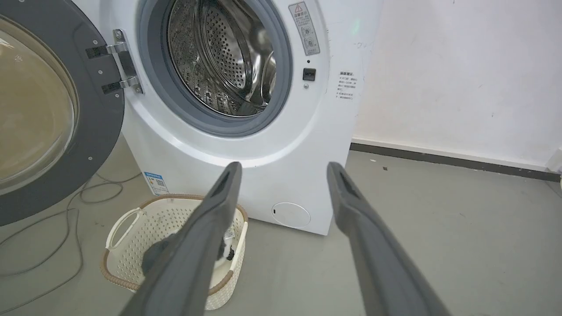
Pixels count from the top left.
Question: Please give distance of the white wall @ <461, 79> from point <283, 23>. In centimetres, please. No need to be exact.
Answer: 74cm.

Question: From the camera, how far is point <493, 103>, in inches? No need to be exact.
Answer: 29in.

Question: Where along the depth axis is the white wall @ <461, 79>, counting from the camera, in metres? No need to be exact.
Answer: 0.73m.

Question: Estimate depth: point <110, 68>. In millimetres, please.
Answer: 444mm.

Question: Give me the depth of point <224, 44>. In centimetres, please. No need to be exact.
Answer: 76cm.

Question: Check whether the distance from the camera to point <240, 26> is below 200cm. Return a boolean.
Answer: True

